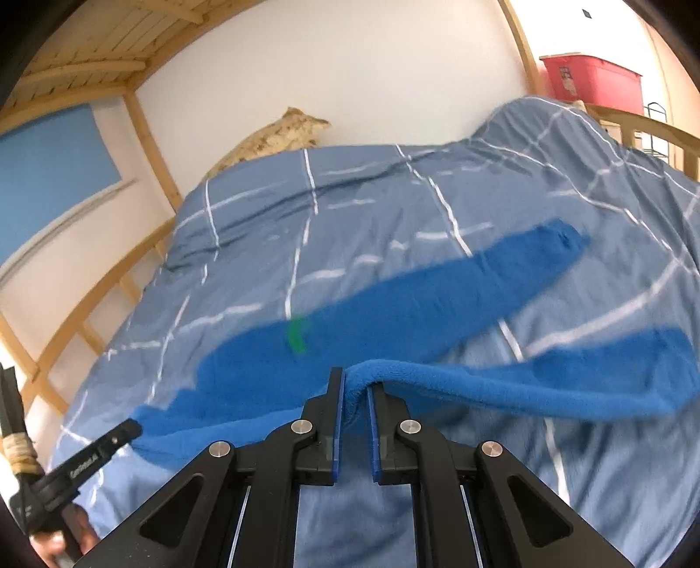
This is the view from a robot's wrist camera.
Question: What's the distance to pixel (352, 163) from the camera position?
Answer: 30.9in

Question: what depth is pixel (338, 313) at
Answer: 14.4in

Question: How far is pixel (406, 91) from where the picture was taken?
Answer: 33.3in

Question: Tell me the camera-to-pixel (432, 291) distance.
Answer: 13.4in

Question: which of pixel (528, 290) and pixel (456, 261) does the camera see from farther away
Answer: Pixel (456, 261)

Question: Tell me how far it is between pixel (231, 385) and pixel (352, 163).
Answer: 29.0in

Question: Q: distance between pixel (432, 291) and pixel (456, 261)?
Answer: 2.9in

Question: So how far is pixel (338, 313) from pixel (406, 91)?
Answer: 40.5in

